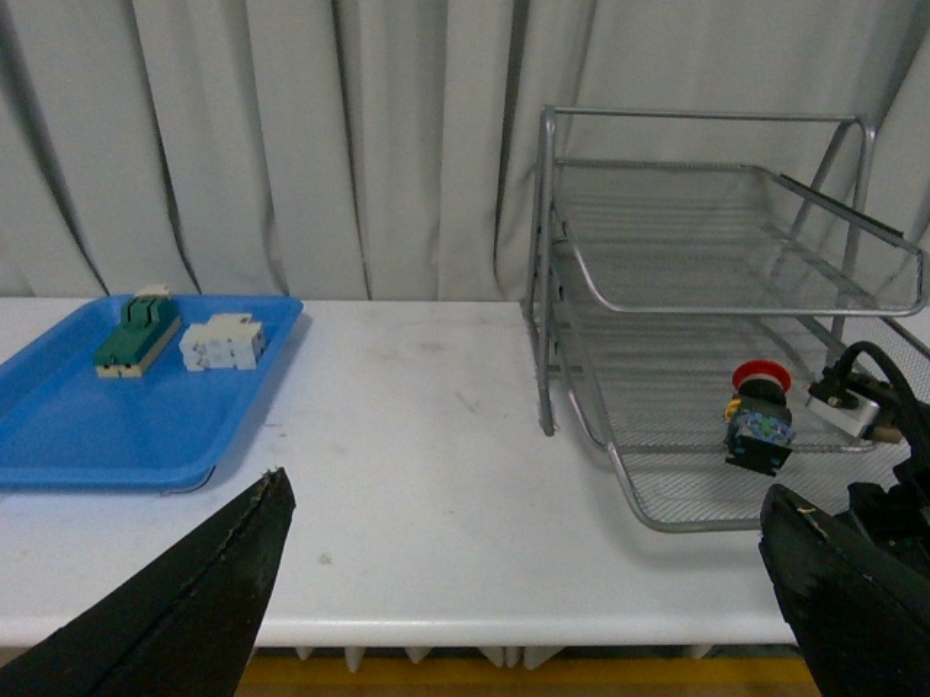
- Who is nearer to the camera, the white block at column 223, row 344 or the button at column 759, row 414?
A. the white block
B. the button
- B.
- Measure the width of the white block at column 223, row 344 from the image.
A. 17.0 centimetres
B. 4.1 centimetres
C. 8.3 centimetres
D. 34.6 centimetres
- C.
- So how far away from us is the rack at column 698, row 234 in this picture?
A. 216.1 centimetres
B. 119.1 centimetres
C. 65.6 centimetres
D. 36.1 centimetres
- C.
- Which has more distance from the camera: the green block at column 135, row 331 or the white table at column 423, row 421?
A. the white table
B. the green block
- B.
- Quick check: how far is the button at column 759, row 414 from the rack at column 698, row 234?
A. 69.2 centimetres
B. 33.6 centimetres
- B.
